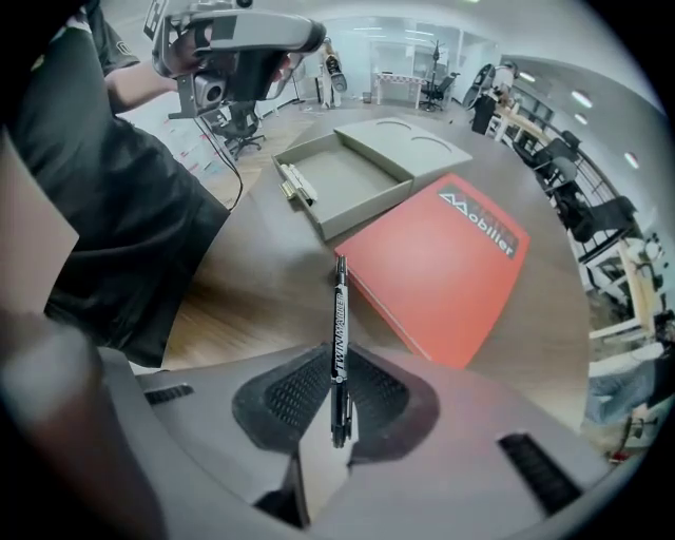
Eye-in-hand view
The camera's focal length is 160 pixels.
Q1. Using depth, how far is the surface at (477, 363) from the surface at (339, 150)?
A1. 44.9 cm

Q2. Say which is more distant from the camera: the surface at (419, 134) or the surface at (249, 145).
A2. the surface at (249, 145)

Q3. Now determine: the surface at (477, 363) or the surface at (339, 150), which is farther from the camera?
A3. the surface at (339, 150)

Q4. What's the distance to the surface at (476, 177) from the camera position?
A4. 26.6 cm

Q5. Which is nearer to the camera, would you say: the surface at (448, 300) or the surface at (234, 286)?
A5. the surface at (448, 300)

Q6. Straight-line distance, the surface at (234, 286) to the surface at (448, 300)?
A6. 26.5 cm

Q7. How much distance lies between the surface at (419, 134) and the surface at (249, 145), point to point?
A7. 310.9 cm

